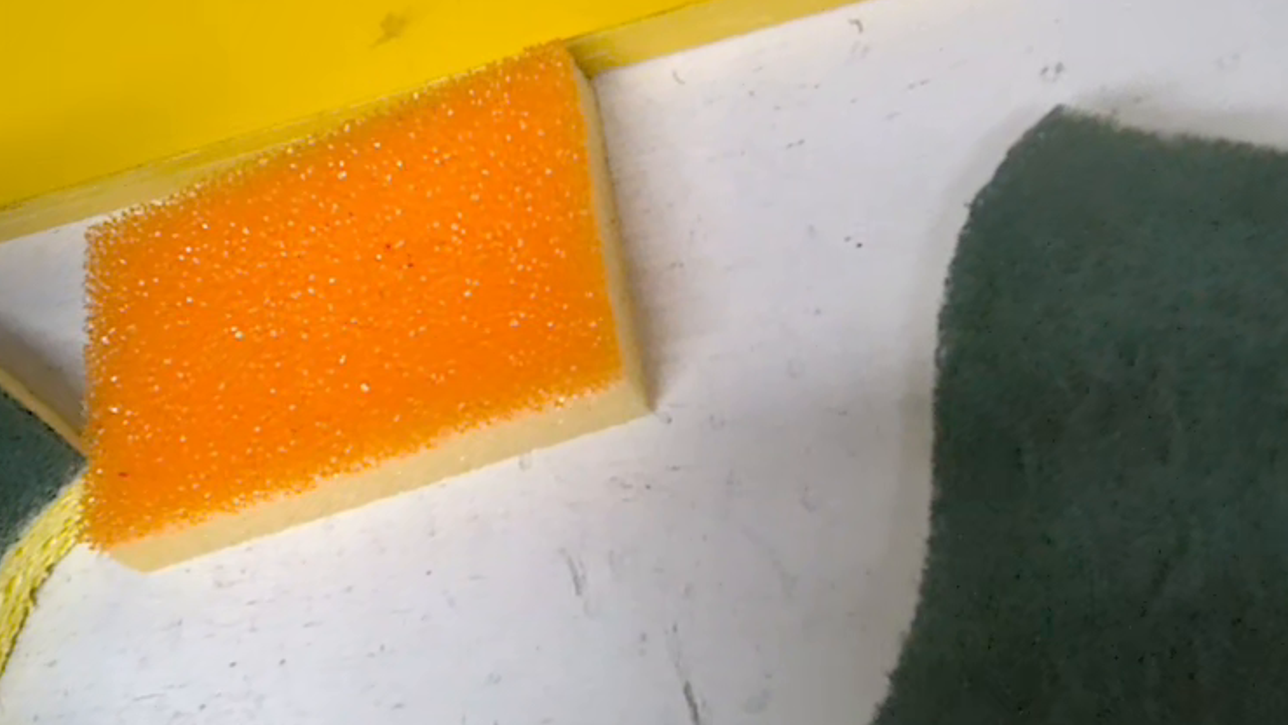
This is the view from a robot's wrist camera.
> I'd like to know the width of the orange-topped rectangular sponge seen at (361,318).
A: 2.9in
B: 1.6in
A: 2.9in
> Give the depth of the orange-topped rectangular sponge seen at (361,318) relative to the camera.
A: 4.1in
B: 8.9in
C: 6.0in
B: 8.9in
